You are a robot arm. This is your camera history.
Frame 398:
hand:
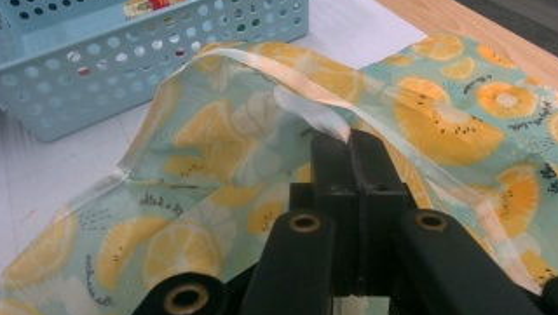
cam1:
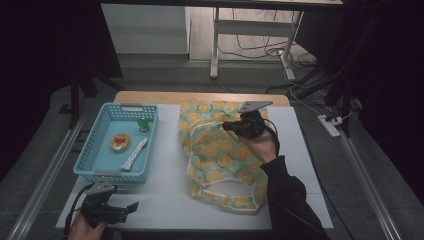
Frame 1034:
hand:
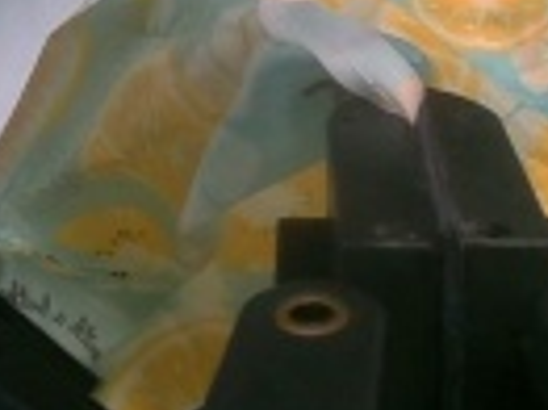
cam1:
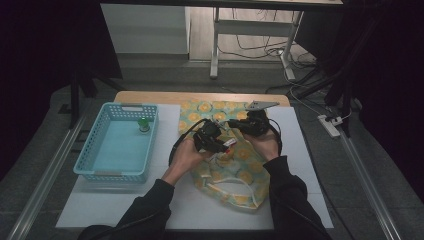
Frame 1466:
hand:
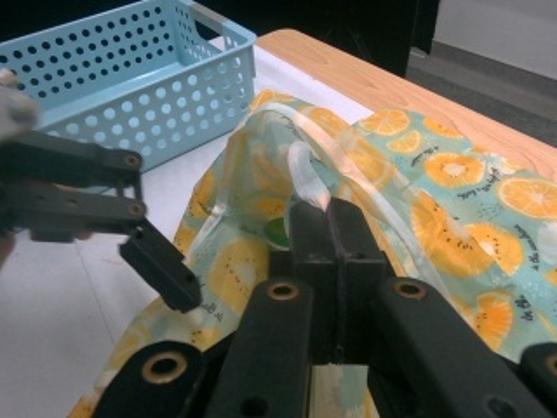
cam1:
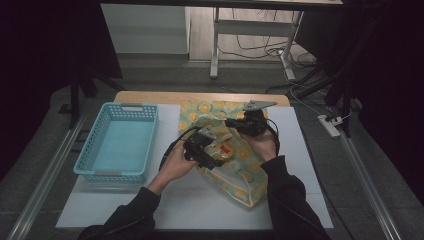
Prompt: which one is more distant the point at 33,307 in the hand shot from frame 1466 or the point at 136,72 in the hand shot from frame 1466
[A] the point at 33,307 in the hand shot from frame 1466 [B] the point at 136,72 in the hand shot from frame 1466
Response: [B]

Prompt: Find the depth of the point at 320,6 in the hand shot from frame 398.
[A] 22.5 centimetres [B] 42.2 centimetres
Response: [B]

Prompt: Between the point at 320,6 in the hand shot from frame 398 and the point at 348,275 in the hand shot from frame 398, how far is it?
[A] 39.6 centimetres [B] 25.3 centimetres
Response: [A]

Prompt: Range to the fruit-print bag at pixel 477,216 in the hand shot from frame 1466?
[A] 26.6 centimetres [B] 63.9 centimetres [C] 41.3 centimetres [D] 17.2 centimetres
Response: [A]

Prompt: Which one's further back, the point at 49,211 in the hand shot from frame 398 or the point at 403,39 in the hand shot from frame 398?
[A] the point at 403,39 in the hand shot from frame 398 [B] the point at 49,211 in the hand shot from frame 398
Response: [A]

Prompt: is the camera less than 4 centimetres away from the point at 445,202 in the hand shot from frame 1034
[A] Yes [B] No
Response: [B]

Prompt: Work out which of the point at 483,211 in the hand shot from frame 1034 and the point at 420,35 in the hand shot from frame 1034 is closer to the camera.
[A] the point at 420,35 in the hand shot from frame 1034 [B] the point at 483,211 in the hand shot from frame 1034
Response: [B]

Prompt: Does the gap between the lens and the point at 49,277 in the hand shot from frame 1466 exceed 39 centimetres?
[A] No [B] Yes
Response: [A]

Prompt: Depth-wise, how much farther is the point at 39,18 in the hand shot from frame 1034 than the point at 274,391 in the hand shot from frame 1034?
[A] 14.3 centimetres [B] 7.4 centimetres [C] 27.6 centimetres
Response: [C]

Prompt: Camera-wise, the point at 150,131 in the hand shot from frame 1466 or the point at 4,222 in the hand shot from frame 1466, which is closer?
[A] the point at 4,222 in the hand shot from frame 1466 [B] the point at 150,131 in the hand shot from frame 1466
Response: [A]

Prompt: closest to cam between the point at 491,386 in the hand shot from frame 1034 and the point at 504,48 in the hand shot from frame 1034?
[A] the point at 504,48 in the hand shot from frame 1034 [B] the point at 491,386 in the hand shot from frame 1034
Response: [B]

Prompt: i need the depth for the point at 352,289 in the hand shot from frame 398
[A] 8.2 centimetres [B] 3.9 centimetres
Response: [A]

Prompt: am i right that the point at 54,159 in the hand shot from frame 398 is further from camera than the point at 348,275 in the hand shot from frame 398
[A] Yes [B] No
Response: [A]

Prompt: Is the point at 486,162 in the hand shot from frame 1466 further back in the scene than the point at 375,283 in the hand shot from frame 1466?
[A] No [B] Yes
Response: [B]

